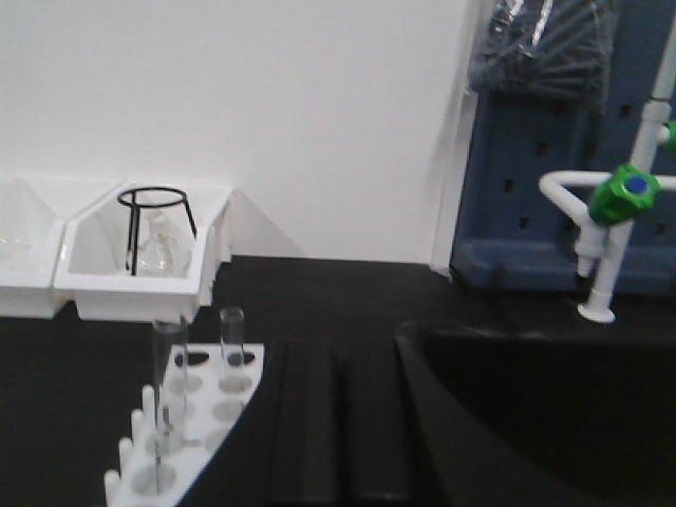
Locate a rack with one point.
x=195, y=424
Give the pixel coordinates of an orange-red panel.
I can't answer that: there isn't an orange-red panel in the photo.
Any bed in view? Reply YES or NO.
NO
